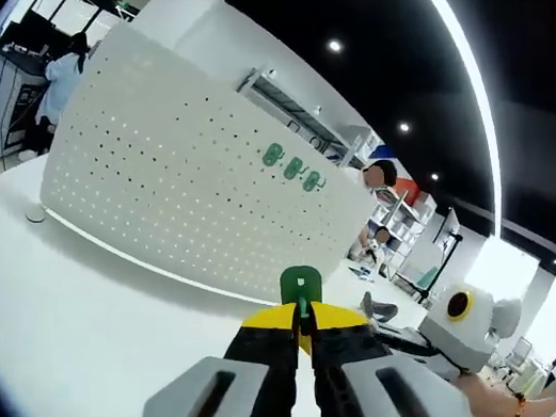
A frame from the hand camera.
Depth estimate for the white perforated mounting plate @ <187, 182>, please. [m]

About 0.367 m.

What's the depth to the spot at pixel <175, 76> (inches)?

Depth: 11.5 in.

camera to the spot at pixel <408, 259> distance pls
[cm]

That's 444.0 cm.

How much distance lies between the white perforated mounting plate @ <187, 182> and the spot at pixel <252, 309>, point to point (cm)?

It comes to 31.4 cm.

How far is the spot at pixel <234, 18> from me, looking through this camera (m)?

Approximately 2.067 m.

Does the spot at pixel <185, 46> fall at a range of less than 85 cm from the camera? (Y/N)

N

